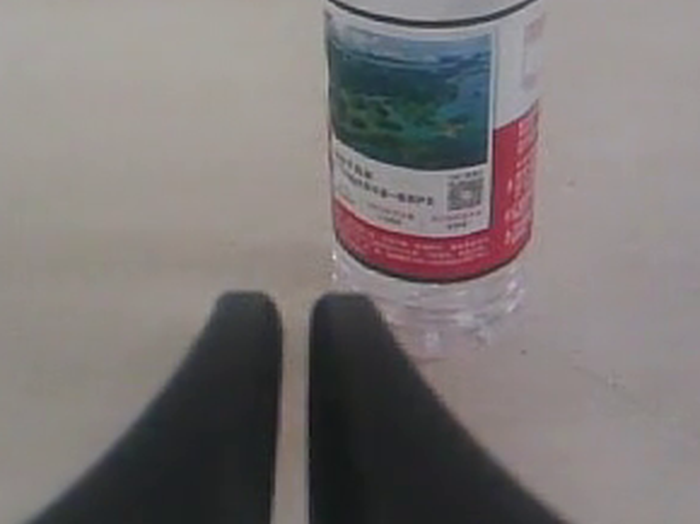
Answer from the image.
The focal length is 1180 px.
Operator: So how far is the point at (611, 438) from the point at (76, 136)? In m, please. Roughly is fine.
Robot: 0.27 m
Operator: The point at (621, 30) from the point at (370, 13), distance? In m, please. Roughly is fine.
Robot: 0.28 m
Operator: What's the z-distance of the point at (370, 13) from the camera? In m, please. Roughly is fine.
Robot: 0.32 m
